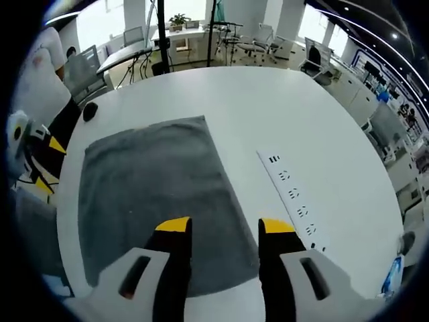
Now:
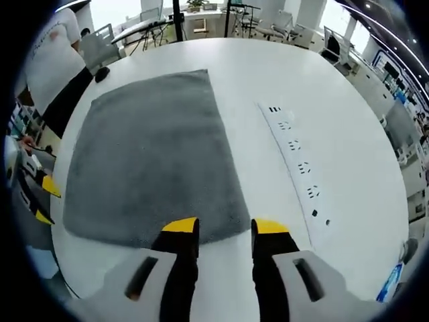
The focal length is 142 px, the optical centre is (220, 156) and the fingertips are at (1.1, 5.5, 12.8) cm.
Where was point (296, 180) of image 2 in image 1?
[296, 223]
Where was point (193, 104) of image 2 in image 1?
[196, 161]
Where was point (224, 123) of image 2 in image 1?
[230, 181]
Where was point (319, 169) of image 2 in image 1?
[314, 208]
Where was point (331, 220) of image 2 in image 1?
[327, 247]
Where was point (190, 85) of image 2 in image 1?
[190, 137]
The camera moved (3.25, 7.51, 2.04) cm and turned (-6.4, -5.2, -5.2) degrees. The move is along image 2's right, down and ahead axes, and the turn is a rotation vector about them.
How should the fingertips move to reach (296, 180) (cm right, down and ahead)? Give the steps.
Match in image 1: (296, 223)
Lens distortion: too large to triangulate
Depth ≈ 18.9 cm
Right of the camera ≈ 11.3 cm
Down from the camera ≈ 3.6 cm
From the fingertips = (right, down, depth) − fingertips = (11.3, 3.6, 18.9) − (1.1, 5.5, 12.8) = (10.2, -1.9, 6.1) cm
Between the fingers? no
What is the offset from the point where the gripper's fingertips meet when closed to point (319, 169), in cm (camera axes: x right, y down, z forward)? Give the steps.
Match in image 1: (314, 208)
Lens distortion: too large to triangulate
Depth ≈ 19.7 cm
Right of the camera ≈ 16.6 cm
Down from the camera ≈ 2.2 cm
From the fingertips = (right, down, depth) − fingertips = (16.6, 2.2, 19.7) − (1.1, 5.5, 12.8) = (15.5, -3.3, 6.9) cm
Between the fingers? no
